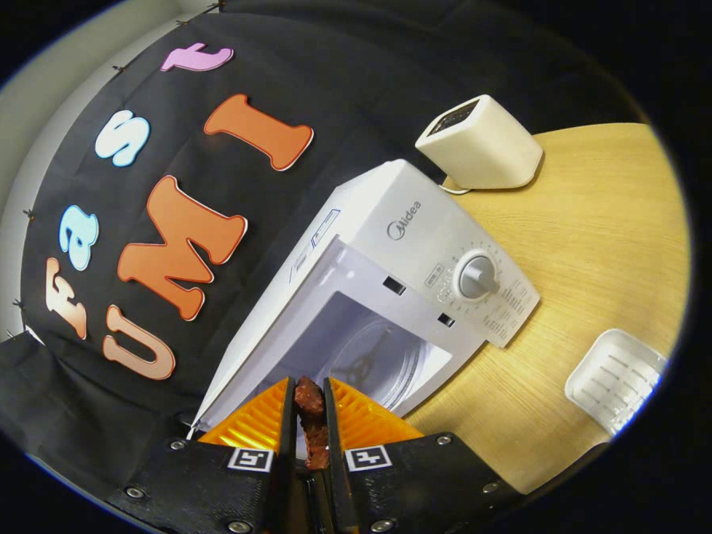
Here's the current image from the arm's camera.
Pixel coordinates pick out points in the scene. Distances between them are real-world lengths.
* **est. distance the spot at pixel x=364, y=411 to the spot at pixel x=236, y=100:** 766 millimetres
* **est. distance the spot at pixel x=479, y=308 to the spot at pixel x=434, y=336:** 56 millimetres
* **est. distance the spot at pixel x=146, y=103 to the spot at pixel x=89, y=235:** 511 millimetres
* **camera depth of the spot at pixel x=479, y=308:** 200 millimetres
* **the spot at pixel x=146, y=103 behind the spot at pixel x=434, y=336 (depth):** 181 millimetres
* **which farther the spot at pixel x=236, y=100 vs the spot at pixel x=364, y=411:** the spot at pixel x=236, y=100
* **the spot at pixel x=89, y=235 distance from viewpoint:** 450 millimetres
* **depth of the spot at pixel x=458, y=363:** 270 millimetres
